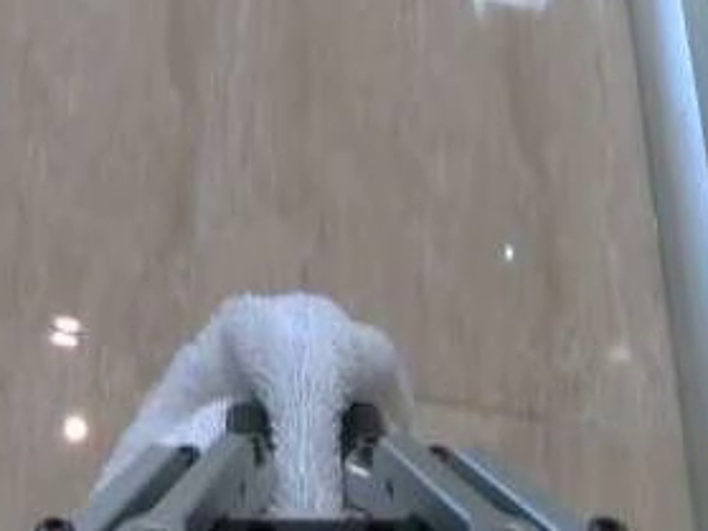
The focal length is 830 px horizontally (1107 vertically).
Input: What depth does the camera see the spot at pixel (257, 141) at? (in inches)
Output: 17.2 inches.
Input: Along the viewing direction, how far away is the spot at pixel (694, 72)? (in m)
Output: 0.494 metres.
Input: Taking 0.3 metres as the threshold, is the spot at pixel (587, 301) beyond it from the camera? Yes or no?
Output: Yes.
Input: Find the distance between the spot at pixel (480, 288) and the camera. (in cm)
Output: 44.9 centimetres.
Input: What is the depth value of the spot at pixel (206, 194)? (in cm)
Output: 41.8 centimetres.
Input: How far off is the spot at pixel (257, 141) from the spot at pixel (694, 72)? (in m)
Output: 0.258 metres.
